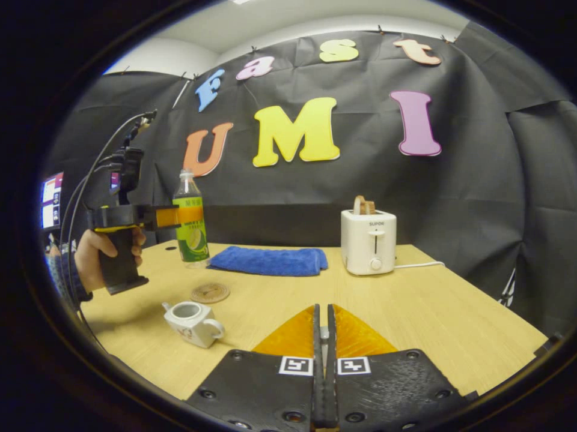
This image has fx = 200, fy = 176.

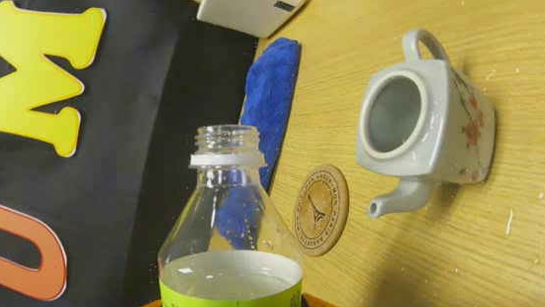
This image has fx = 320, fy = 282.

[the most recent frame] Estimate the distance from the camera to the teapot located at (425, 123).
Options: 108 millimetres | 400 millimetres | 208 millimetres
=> 108 millimetres
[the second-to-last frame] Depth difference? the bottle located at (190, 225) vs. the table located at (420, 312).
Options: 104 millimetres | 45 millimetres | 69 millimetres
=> 104 millimetres
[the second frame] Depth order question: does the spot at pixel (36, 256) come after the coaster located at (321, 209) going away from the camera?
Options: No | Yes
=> Yes
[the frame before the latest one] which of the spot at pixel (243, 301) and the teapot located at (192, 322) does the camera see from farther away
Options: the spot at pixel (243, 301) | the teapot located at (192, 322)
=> the spot at pixel (243, 301)
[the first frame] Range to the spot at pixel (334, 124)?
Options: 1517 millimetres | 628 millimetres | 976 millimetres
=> 628 millimetres
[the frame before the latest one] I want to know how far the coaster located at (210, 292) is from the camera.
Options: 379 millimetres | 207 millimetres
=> 379 millimetres
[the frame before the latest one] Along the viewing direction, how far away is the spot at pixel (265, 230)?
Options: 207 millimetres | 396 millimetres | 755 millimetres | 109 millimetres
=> 755 millimetres
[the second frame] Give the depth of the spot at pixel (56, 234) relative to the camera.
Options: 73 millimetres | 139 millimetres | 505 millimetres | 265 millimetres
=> 505 millimetres
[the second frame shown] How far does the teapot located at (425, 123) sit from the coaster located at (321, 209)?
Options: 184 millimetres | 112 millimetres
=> 184 millimetres
